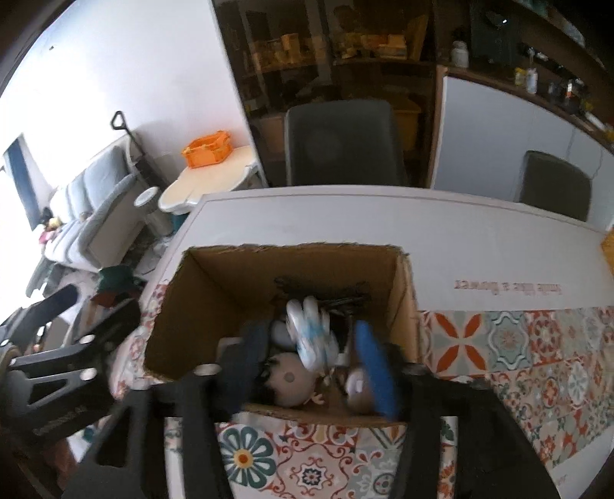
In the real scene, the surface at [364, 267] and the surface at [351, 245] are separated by 0.029 m, point to point.
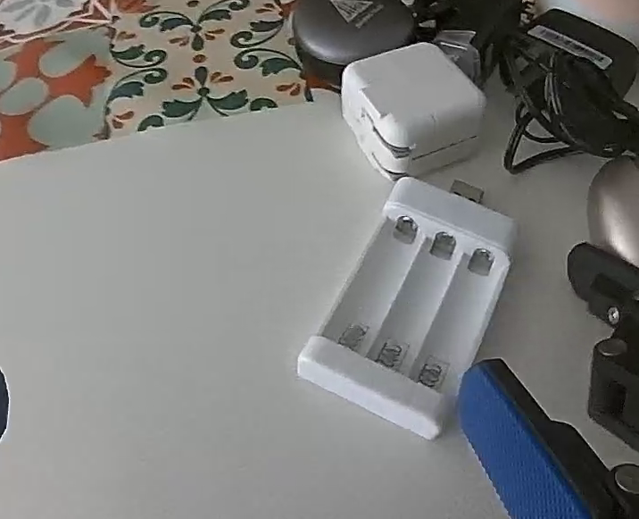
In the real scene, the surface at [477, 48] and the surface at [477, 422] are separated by 0.151 m, point to point.
